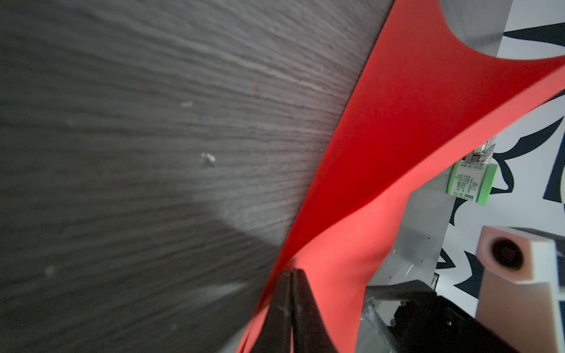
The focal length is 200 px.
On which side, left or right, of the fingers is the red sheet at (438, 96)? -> right
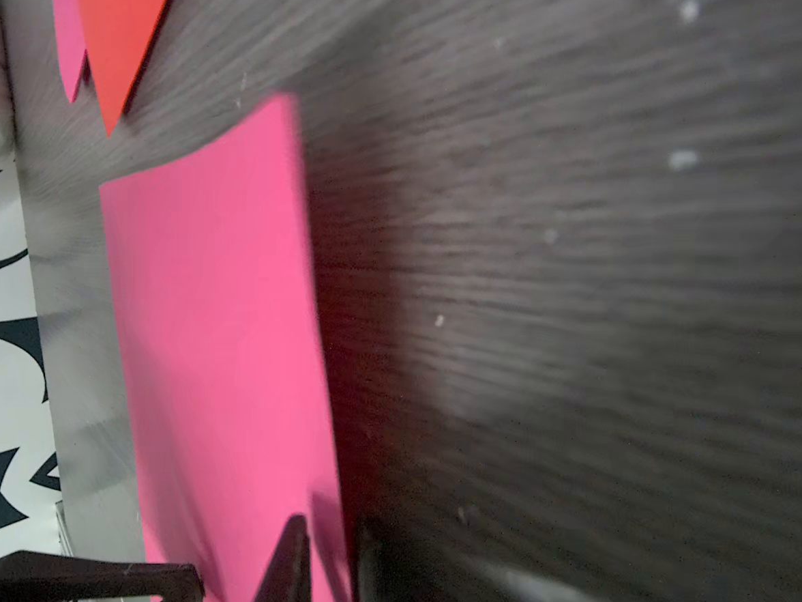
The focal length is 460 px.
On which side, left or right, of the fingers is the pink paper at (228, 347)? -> left
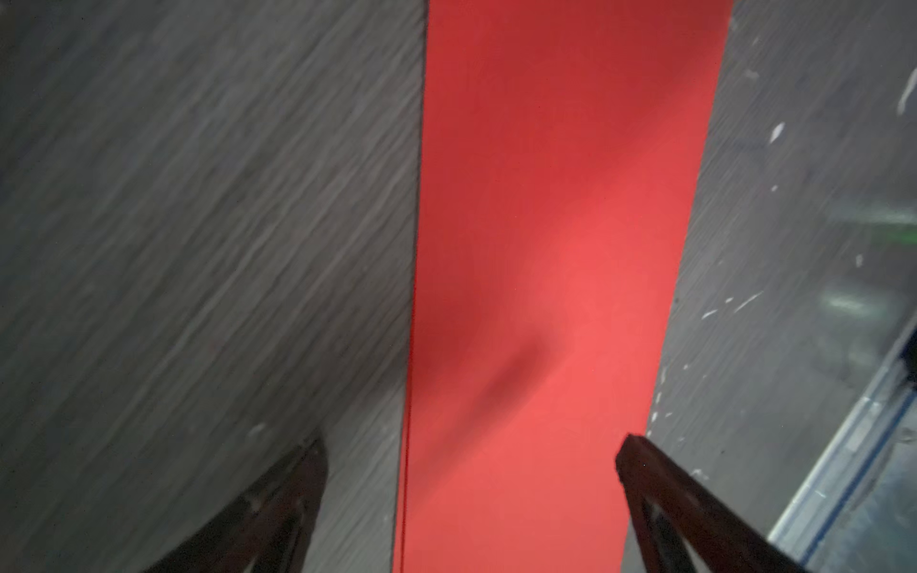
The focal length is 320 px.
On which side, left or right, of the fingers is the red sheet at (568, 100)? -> right
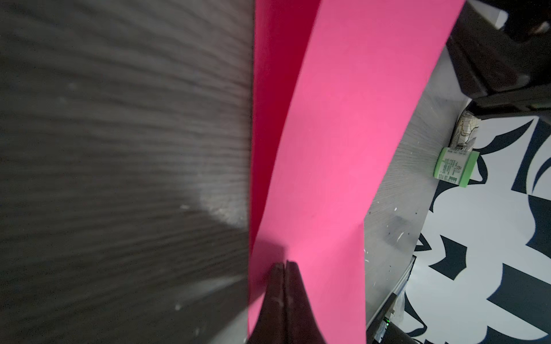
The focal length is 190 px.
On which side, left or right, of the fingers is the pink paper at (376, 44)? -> right
